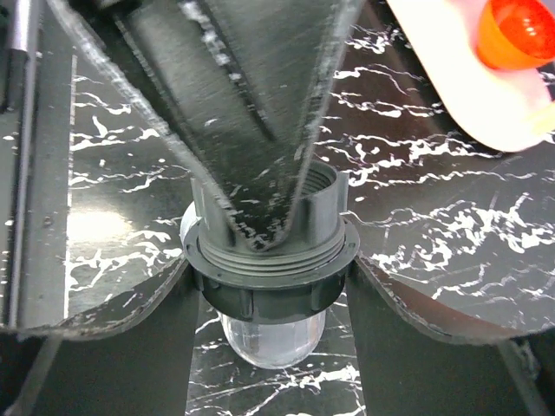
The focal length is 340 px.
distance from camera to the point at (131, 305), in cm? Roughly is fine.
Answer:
Approx. 9cm.
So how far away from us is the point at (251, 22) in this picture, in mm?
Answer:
Approx. 72mm.
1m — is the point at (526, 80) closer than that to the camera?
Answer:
Yes.
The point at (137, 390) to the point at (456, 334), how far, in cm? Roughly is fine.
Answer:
Approx. 7cm.
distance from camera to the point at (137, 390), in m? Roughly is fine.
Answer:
Approx. 0.08m.
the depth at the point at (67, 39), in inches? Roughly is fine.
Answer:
Approx. 14in.
